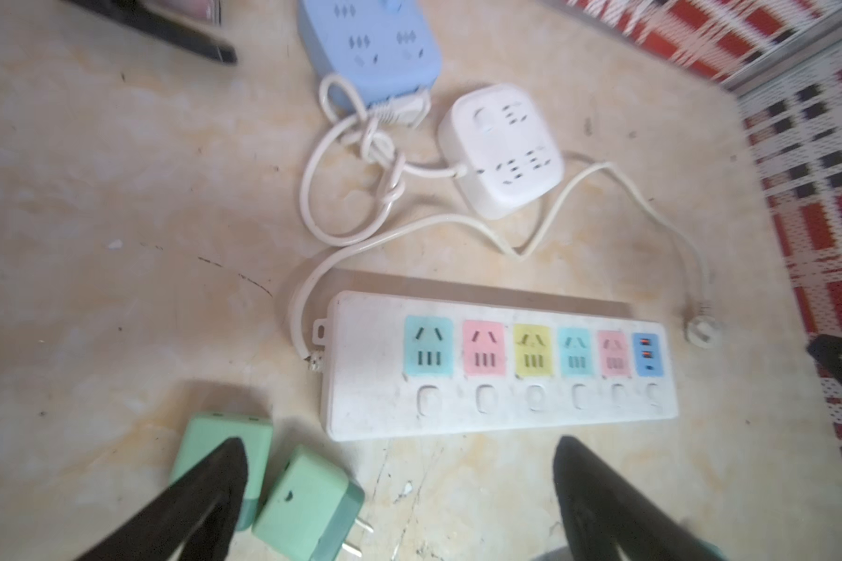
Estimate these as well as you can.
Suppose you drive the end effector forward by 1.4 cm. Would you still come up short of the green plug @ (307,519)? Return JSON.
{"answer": true}
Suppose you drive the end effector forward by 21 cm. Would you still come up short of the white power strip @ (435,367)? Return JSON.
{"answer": false}
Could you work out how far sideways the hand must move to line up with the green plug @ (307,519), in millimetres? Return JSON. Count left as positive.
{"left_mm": 46}
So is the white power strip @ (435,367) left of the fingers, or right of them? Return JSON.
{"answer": "right"}
